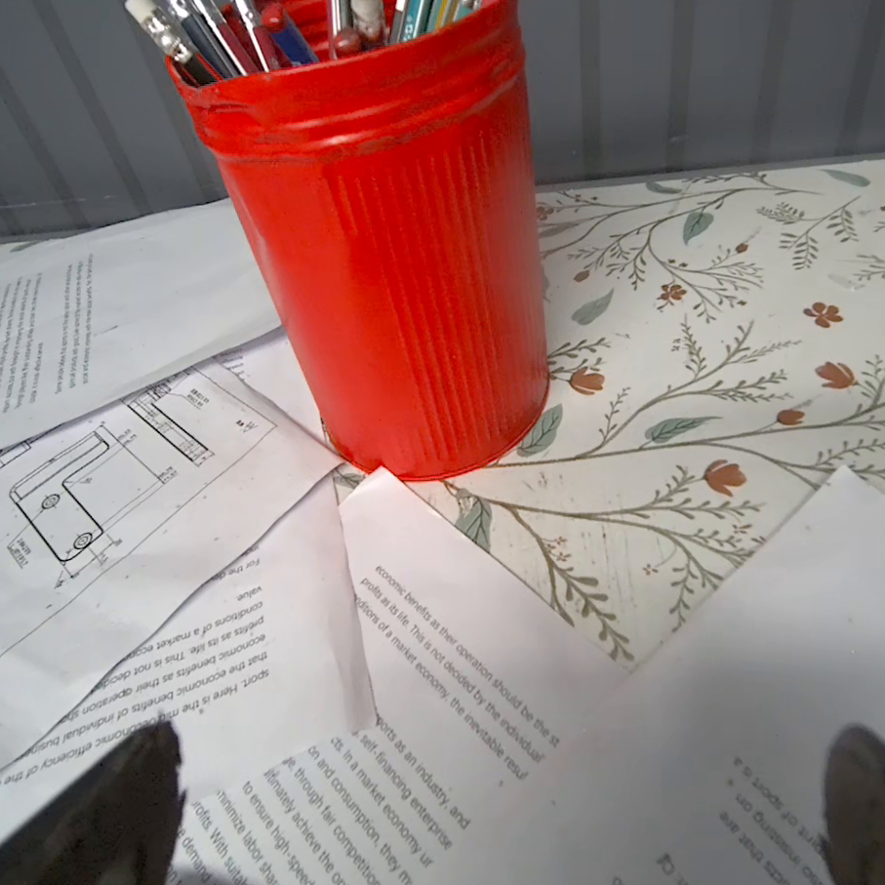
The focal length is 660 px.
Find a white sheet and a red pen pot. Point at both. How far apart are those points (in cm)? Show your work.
White sheet: pixel (650, 857), depth ≈ 17.1 cm
Red pen pot: pixel (371, 153), depth ≈ 18.3 cm
Offset in the image plane ≈ 19.1 cm
Depth offset = 18.3 - 17.1 = 1.2 cm
Total distance = sqrt(offset in the image plane^2 + depth offset^2) = sqrt(19.1^2 + 1.2^2) = 19.1 cm
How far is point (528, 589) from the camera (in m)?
0.229
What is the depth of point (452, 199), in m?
0.200
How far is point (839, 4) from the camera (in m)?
0.386
